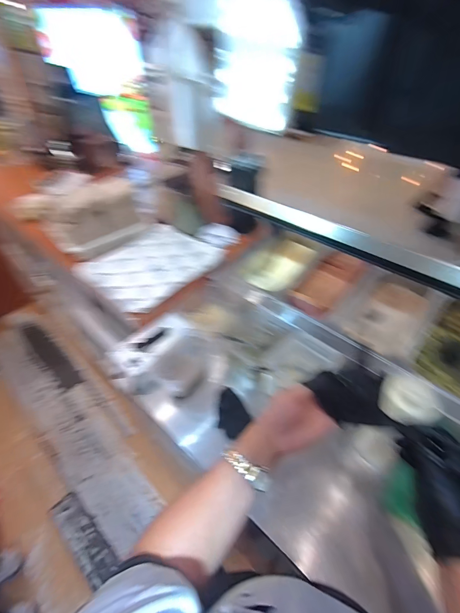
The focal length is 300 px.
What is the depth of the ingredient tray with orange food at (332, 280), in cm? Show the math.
Opposite edges: (352, 256), (301, 311)
Real size ≈ 22.1 cm
Size in the image = √((352 − 301)² + (311 − 256)²) = 75 px
Depth = focal length × real size ÷ size in the image = 300 × 22.1 ÷ 75 = 88.4 cm
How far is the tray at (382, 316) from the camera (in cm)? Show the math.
Opposite edges: (405, 286), (373, 351)
Real size ≈ 19.9 cm
Size in the image = √((405 − 373)² + (351 − 286)²) = 72 px
Depth = focal length × real size ÷ size in the image = 300 × 19.9 ÷ 72 = 82.9 cm
